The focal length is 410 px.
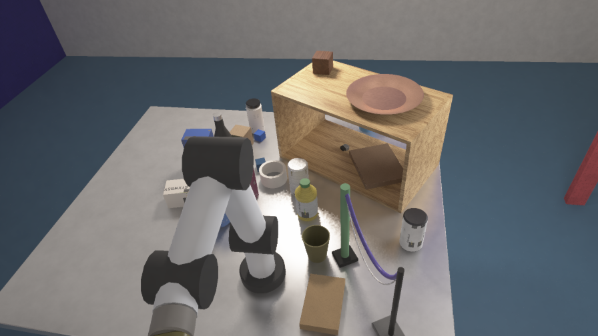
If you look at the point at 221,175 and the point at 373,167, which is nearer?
the point at 221,175

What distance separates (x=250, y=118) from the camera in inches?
63.46

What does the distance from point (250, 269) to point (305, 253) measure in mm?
182

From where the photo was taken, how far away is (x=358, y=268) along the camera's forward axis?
3.806 ft

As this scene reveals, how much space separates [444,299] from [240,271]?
0.547 meters

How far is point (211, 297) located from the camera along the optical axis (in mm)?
761

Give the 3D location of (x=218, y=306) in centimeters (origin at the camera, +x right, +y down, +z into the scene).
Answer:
(-21.5, 37.0, 110.2)

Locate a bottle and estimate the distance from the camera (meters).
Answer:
(306, 201), 1.242 meters

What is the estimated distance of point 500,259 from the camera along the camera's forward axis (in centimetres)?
223.9

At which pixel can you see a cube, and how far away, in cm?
[259,135], 160.5 cm

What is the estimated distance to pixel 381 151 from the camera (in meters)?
1.484

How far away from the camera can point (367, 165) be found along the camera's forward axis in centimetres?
143.3

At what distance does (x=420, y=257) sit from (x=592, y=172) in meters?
1.740

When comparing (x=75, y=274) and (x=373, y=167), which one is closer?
(x=75, y=274)

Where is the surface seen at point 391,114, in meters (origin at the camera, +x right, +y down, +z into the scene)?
(0.272, -0.158, 1.213)

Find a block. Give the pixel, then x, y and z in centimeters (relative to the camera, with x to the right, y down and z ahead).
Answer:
(322, 63), at (8.0, -35.4, 138.8)

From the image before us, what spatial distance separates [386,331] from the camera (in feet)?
3.292

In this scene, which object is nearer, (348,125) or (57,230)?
(57,230)

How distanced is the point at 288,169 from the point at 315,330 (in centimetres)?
50.3

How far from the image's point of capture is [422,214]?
3.714ft
